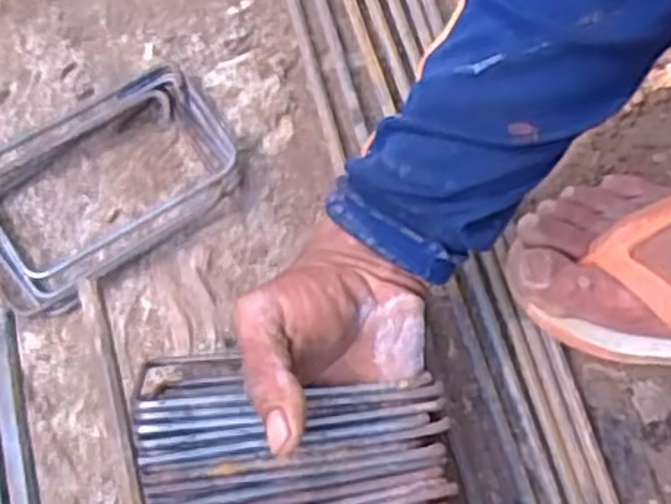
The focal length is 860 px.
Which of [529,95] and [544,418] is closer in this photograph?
[529,95]

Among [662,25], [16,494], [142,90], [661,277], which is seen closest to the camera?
[16,494]

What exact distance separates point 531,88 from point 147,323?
0.26 metres

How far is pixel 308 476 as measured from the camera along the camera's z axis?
15.27 inches

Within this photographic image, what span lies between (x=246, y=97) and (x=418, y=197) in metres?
0.19

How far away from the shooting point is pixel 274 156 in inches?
21.25

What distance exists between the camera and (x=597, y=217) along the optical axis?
1.646 feet

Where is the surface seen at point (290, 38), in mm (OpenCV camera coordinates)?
(-30, -141, 566)

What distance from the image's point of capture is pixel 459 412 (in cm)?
49.0

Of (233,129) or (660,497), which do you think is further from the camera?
(233,129)

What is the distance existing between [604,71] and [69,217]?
0.33 meters

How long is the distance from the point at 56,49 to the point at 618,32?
0.37m

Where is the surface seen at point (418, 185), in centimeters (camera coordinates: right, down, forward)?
(3.7, -3.0, 38.8)

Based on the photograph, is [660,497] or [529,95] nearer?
[529,95]

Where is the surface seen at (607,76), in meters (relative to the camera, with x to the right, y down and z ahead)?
(0.115, -0.074, 0.366)

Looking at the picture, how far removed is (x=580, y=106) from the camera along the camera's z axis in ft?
1.23

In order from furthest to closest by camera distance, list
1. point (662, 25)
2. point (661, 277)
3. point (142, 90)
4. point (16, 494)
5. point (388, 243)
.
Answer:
point (142, 90)
point (661, 277)
point (388, 243)
point (662, 25)
point (16, 494)

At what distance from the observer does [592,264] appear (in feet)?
1.59

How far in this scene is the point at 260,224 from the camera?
532 mm

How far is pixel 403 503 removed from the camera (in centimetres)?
38.4

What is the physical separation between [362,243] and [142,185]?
0.20 metres

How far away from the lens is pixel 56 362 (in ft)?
1.61

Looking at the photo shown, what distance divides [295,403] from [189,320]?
0.17 m
